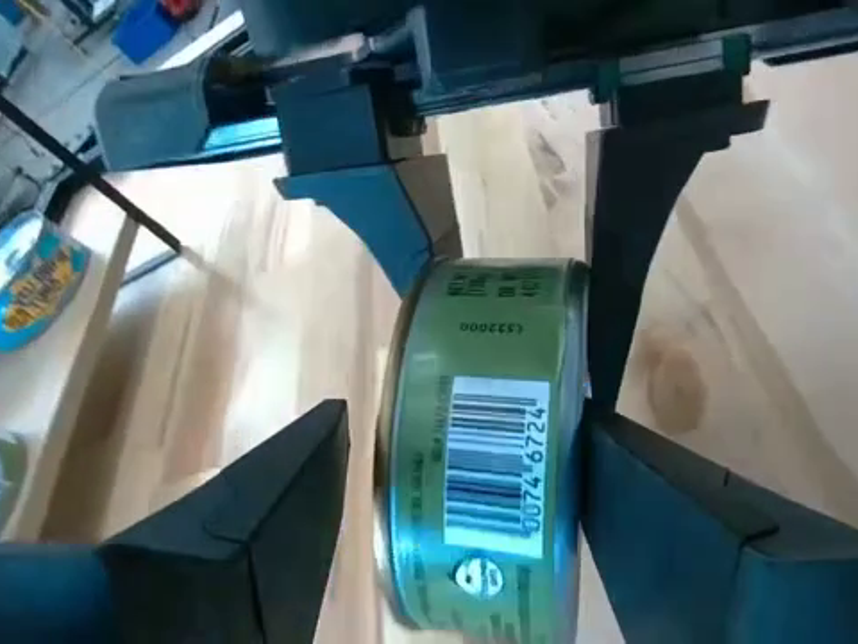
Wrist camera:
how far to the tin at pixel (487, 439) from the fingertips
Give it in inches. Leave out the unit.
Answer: 0.8
